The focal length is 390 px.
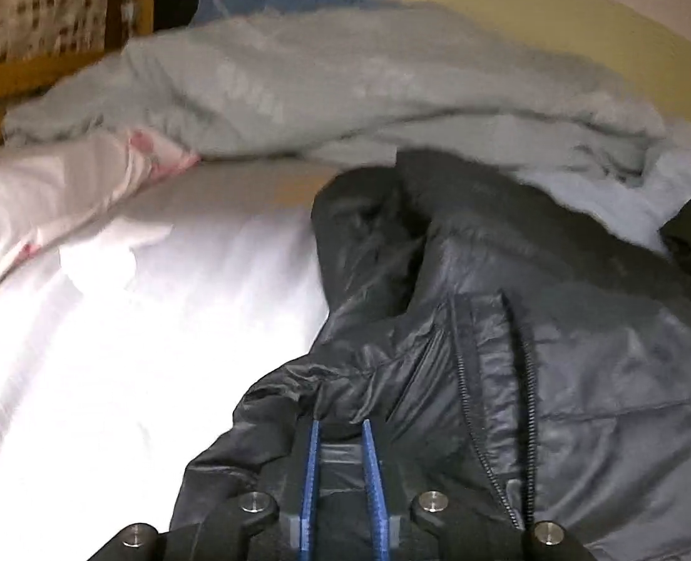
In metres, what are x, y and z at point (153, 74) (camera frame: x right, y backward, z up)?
(-0.313, -0.522, 0.358)

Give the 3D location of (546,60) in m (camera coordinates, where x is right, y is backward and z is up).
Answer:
(0.403, -0.609, 0.458)

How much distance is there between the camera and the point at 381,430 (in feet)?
0.323

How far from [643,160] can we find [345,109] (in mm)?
597

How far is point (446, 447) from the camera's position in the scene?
0.364 feet

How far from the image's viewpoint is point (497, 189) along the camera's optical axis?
0.740ft

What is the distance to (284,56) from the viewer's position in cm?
51.7

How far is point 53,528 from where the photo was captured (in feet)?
0.289

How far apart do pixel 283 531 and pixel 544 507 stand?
85 mm

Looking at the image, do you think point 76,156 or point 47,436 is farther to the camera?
point 76,156

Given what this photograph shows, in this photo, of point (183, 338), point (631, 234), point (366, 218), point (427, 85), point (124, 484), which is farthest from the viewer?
point (427, 85)

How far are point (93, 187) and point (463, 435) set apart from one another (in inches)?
17.68

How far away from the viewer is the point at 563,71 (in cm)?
57.4

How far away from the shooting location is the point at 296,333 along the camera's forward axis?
209 mm

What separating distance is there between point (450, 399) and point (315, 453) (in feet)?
0.175

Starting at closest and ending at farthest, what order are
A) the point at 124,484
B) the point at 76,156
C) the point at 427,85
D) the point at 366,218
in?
1. the point at 124,484
2. the point at 366,218
3. the point at 76,156
4. the point at 427,85

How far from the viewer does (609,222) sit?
1.406ft

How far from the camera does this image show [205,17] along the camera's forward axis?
29.71 inches

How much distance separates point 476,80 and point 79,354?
0.586 m

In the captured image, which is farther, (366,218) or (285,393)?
(366,218)

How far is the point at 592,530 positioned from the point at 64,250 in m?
0.403

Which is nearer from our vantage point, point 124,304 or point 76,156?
point 124,304

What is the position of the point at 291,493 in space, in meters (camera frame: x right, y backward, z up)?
(-0.011, -0.072, -0.045)
